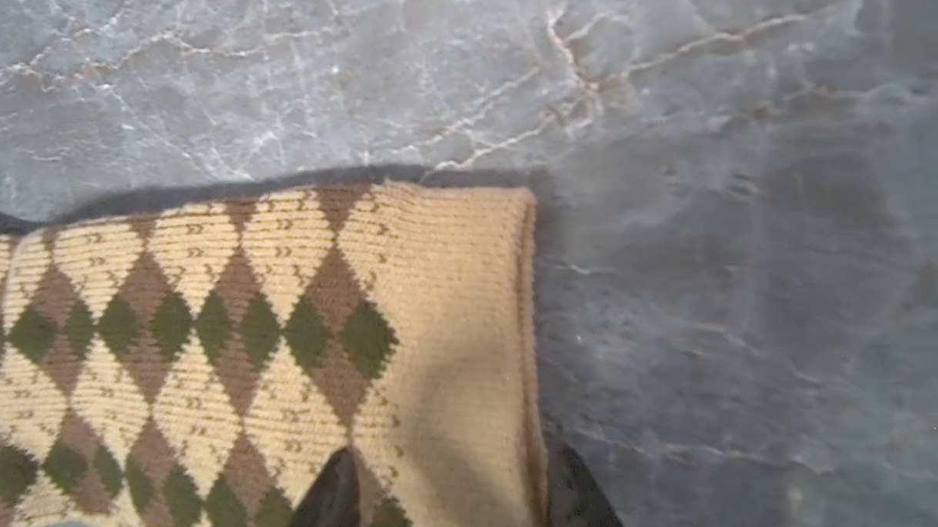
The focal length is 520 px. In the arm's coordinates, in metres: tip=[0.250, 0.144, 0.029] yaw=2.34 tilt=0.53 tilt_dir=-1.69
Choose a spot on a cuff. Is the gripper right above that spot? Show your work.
Cuff: pixel (465, 349)
Where the gripper would land: (466, 457)
Error right in the image: about -0.001 m
Error up in the image: about 0.020 m
Image right, in the arm's axes = (cos(yaw), sin(yaw)) = (cos(2.34), sin(2.34)) = (-0.696, 0.718)
Image up, in the arm's axes = (-sin(yaw), cos(yaw)) = (-0.718, -0.696)
Move = error right * image right + error up * image up = -0.001 * (-0.696, 0.718) + 0.020 * (-0.718, -0.696) = (-0.014, -0.015) m
Goal = tip + move = (0.250, 0.144) + (-0.014, -0.015) = (0.236, 0.129) m
Length of the move = sqrt((-0.014)^2 + (-0.015)^2) = 0.021 m
Lined up (within 0.02 m)? 0.021 >= 0.02, so no
